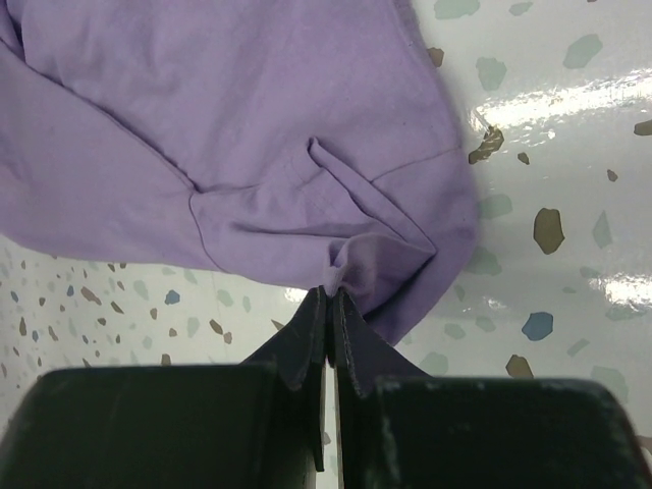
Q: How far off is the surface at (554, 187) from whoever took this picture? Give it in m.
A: 0.174 m
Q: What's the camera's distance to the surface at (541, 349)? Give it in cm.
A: 18.9 cm
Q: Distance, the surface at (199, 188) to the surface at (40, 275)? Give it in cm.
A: 26.0 cm
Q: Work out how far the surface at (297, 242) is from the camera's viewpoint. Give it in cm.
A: 23.2 cm
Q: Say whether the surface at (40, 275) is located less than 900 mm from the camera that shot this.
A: yes
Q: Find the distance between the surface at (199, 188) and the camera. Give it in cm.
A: 27.4 cm
